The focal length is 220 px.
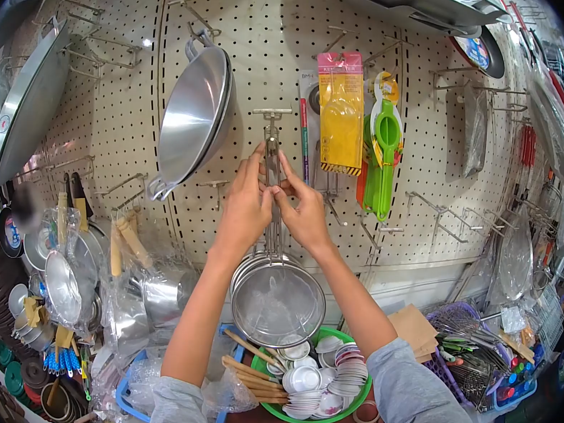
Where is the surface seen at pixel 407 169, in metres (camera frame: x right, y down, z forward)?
(0.291, -0.097, 0.447)

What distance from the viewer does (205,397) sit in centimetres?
35.7

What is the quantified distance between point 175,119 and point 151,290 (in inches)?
14.05

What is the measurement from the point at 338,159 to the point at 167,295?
422 millimetres

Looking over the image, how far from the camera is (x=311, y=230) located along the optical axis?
329 mm

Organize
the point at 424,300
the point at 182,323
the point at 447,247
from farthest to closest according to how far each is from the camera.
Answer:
the point at 424,300 → the point at 447,247 → the point at 182,323

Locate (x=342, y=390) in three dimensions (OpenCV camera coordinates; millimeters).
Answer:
(161, 454, 410)

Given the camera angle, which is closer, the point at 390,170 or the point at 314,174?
the point at 390,170

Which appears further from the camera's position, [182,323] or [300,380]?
[300,380]

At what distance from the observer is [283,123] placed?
0.41 m

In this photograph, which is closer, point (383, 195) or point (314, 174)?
point (383, 195)

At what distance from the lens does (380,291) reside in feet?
2.18

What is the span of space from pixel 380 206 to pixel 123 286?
1.751ft

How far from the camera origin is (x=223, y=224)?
29.4cm

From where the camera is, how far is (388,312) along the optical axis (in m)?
0.72

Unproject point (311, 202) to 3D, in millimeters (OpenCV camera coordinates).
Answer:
(45, -13, 332)

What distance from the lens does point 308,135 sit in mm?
402

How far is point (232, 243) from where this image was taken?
27.9 cm

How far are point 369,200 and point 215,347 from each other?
592mm

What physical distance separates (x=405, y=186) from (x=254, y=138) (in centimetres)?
36.1

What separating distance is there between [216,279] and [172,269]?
220mm

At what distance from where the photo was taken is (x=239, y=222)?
0.937 ft

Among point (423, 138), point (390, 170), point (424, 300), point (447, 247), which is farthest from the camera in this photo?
point (424, 300)
